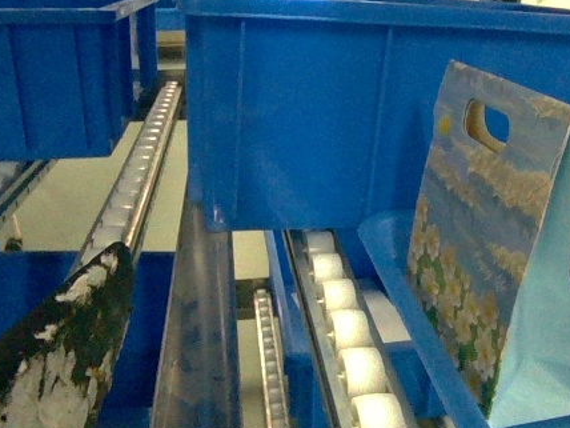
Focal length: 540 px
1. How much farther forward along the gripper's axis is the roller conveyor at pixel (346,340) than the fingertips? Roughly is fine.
0.14 m
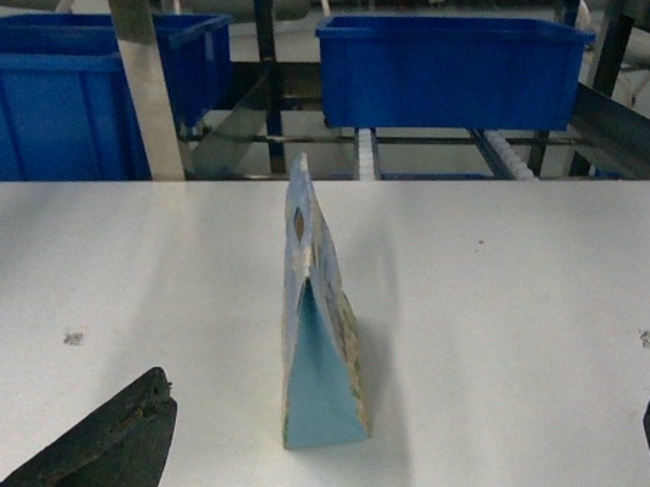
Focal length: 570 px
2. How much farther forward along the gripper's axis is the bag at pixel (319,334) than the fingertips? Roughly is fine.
0.18 m
